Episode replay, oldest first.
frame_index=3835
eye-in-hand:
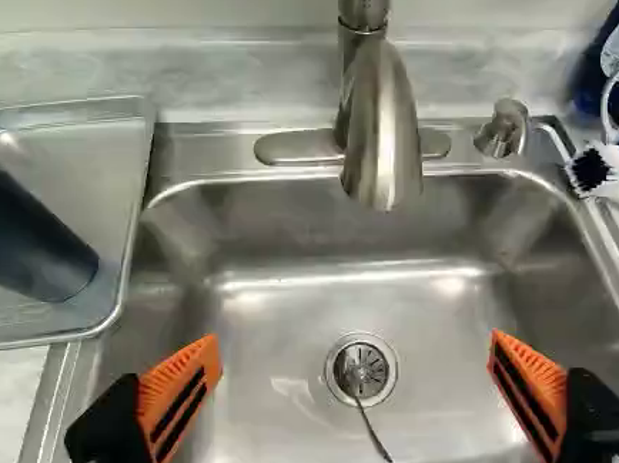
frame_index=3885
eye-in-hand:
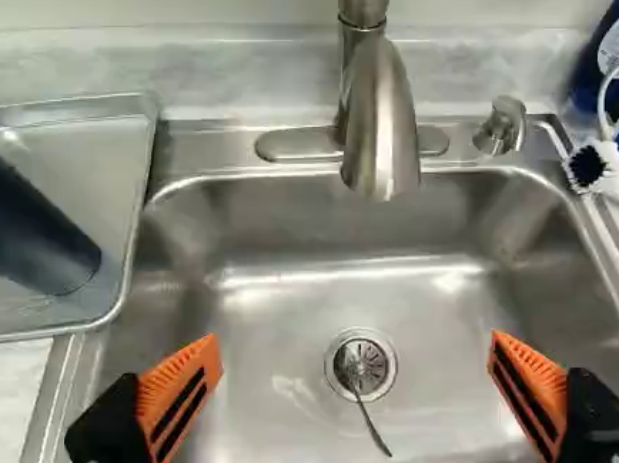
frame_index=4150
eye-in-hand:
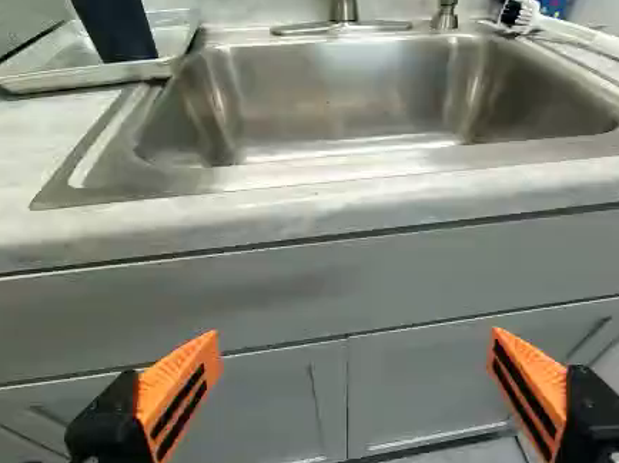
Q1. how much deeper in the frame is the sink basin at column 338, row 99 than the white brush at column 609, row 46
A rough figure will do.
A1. The depth of the sink basin at column 338, row 99 exceeds that of the white brush at column 609, row 46 by 20 centimetres.

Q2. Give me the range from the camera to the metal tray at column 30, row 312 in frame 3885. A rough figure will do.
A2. The camera's distance to the metal tray at column 30, row 312 in frame 3885 comes out to 36 centimetres.

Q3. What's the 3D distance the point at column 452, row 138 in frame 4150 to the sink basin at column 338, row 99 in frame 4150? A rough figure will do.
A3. The point at column 452, row 138 in frame 4150 and the sink basin at column 338, row 99 in frame 4150 sit about 26 centimetres from each other.

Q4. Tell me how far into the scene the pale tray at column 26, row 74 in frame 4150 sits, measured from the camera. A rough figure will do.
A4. The distance from the camera to the pale tray at column 26, row 74 in frame 4150 is 46 centimetres.

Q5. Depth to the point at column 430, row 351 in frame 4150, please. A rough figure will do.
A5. The distance from the camera to the point at column 430, row 351 in frame 4150 is 47 centimetres.

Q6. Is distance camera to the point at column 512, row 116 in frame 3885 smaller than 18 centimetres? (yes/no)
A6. no

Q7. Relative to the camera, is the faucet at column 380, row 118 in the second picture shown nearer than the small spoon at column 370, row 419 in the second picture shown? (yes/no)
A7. yes

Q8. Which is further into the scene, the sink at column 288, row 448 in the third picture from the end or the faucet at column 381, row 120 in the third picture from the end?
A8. Of the sink at column 288, row 448 in the third picture from the end and the faucet at column 381, row 120 in the third picture from the end, the camera is farther from the sink.

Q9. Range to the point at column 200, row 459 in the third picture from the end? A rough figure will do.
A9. The photo places the point at column 200, row 459 in the third picture from the end at a depth of 45 centimetres.

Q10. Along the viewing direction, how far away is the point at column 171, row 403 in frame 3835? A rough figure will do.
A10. Seen from the camera, the point at column 171, row 403 in frame 3835 lies at a depth of 14 centimetres.

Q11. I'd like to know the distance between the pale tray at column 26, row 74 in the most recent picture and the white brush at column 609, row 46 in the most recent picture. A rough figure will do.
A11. The pale tray at column 26, row 74 in the most recent picture and the white brush at column 609, row 46 in the most recent picture are 80 centimetres apart.

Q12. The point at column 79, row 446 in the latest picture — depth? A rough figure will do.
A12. The estimated depth of the point at column 79, row 446 in the latest picture from the camera is 10 centimetres.

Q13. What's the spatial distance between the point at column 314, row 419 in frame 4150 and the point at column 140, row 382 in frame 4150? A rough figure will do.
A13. The distance separating the point at column 314, row 419 in frame 4150 and the point at column 140, row 382 in frame 4150 is roughly 58 centimetres.

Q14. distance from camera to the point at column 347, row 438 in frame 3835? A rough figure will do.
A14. The camera's distance to the point at column 347, row 438 in frame 3835 comes out to 46 centimetres.

